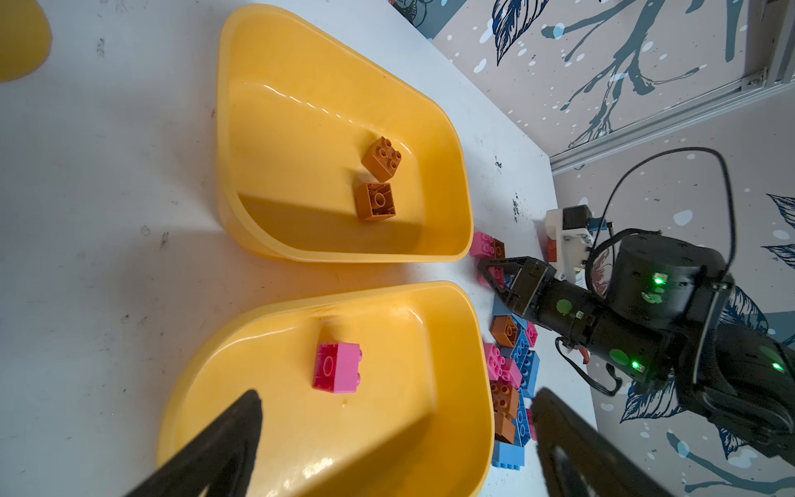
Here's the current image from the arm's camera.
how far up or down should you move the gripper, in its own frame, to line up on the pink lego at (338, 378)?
For the arm to point straight at the pink lego at (338, 378), its up/down shift in gripper coordinates is 0.080 m down.
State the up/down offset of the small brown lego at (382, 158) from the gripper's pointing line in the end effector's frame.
Approximately 0.031 m up.
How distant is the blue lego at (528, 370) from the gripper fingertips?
The fingertips are 0.388 m from the blue lego at (528, 370).
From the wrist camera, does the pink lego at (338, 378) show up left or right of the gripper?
The answer is left.
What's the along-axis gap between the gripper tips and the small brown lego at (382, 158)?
Estimated 0.232 m.
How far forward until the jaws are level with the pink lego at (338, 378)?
About 0.073 m along the axis.
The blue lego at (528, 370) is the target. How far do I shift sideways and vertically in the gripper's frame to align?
To line the gripper up with the blue lego at (528, 370) in its own frame, it should move 0.195 m right and 0.251 m down.
